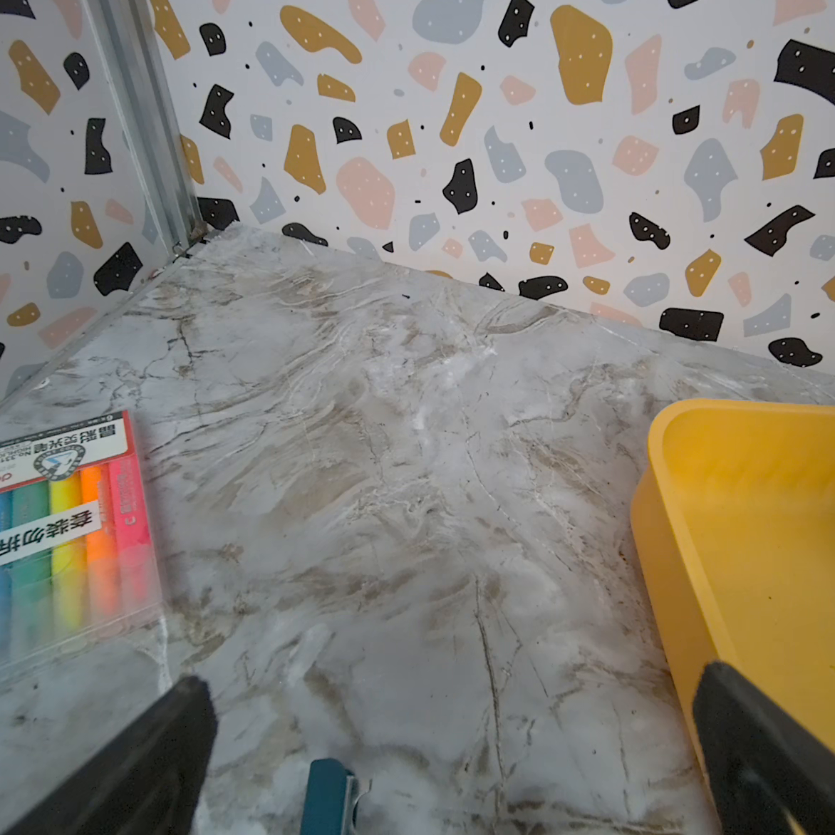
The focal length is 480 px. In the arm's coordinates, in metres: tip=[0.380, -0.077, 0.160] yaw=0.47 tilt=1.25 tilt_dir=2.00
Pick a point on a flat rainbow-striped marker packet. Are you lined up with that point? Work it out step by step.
Flat rainbow-striped marker packet: pixel (43, 528)
Going straight down, the gripper lands at: (401, 819)
Error right in the image ~ -0.192 m
Error up in the image ~ 0.106 m
Image right, in the arm's axes = (cos(yaw), sin(yaw)) = (cos(0.47), sin(0.47)) = (0.892, 0.453)
Image up, in the arm's axes = (-sin(yaw), cos(yaw)) = (-0.453, 0.892)
Move = error right * image right + error up * image up = -0.192 * (0.892, 0.453) + 0.106 * (-0.453, 0.892) = (-0.219, 0.008) m
New position = tip + move = (0.380, -0.077) + (-0.219, 0.008) = (0.161, -0.069) m
Distance to move = sqrt((-0.219)**2 + 0.008**2) = 0.219 m
Lined up (within 0.02 m)? 0.219 >= 0.02, so no
